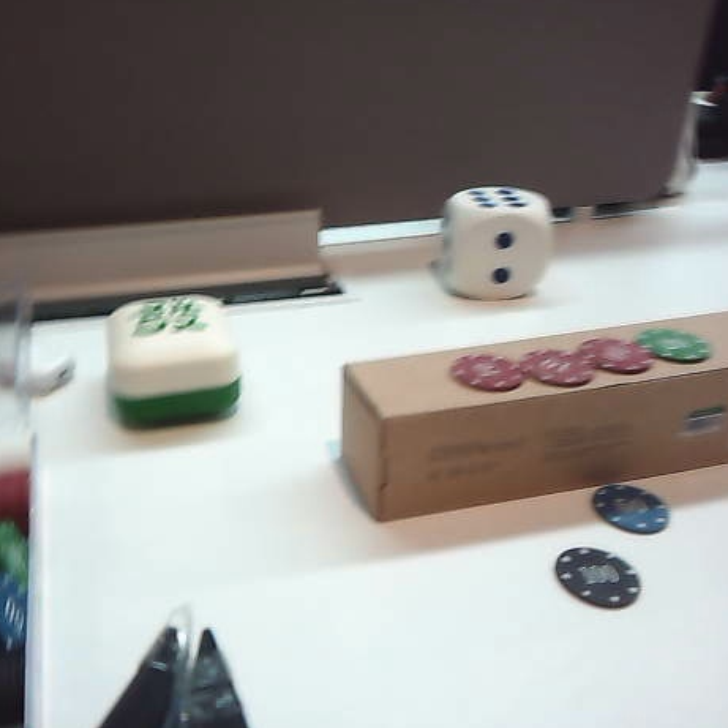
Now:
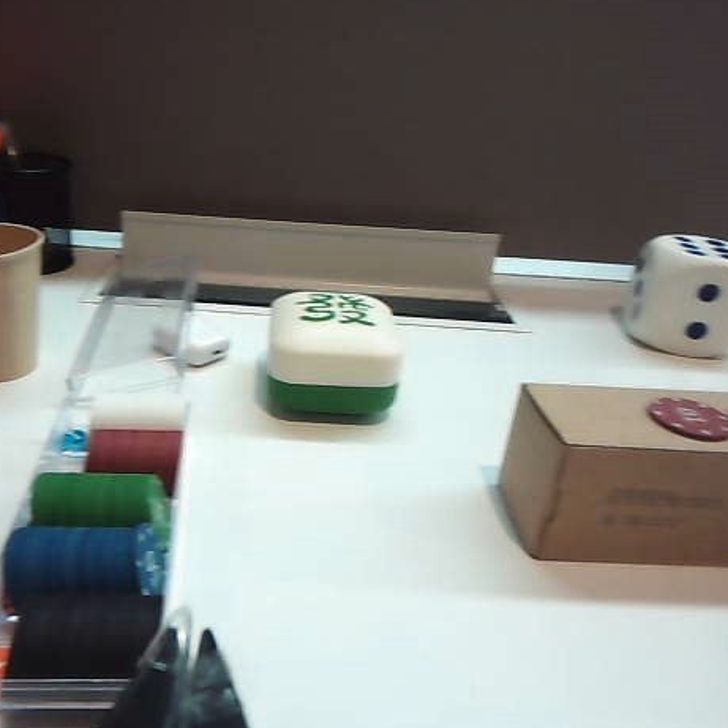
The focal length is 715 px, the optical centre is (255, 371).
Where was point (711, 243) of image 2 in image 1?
[501, 194]
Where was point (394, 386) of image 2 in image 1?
[235, 381]
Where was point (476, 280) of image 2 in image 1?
[305, 255]
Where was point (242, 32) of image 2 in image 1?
[31, 42]
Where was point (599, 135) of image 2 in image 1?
[392, 105]
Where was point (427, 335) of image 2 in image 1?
[266, 320]
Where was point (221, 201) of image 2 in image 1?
[45, 214]
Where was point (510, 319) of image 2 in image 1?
[340, 289]
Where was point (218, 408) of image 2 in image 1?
[70, 432]
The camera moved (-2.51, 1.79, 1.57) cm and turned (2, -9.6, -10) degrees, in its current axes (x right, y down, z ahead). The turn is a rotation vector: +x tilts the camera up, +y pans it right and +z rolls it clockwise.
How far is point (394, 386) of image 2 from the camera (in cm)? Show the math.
Match in image 1: (235, 381)
Lens distortion: small
Corrected for the turn = (235, 381) rotated by (-2, 9.6, 10) degrees = (351, 413)
Parallax in x = 351 − 394 = -43 px
Pixels from centre = 351 − 255 = 96 px
Depth = (focal length × move right − pixels from centre × move ahead) ÷ parallax = (715 × (-2.51) − 96 × 1.57) ÷ (-43) = (-1794.65 − 150.72) ÷ (-43) = -1945.37 ÷ (-43) = 45.2 cm
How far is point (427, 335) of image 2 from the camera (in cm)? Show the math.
Match in image 1: (266, 320)
Lens distortion: small
Corrected for the turn = (266, 320) rotated by (-2, 9.6, 10) degrees = (393, 358)
Parallax in x = 393 − 427 = -34 px
Pixels from centre = 393 − 255 = 138 px
Depth = (focal length × move right − pixels from centre × move ahead) ÷ parallax = (715 × (-2.51) − 138 × 1.57) ÷ (-34) = (-1794.65 − 216.66) ÷ (-34) = -2011.31 ÷ (-34) = 59.2 cm
